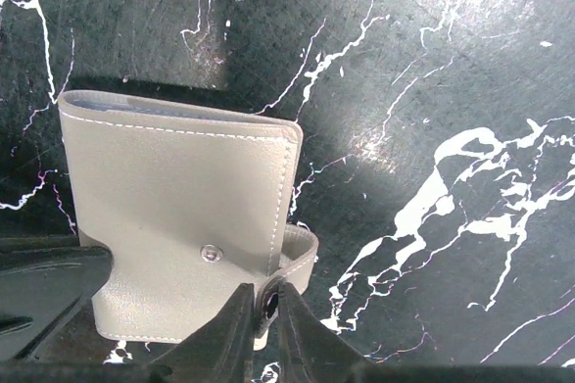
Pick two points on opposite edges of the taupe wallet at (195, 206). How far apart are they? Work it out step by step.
Real size ≈ 7.8 cm
Opposite edges: (77, 223), (291, 193)
Size in pixels = √((291 − 77)² + (223 − 193)²) = 216 px
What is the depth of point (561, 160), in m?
0.15
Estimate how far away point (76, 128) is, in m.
0.13
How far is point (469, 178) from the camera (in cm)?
15.3
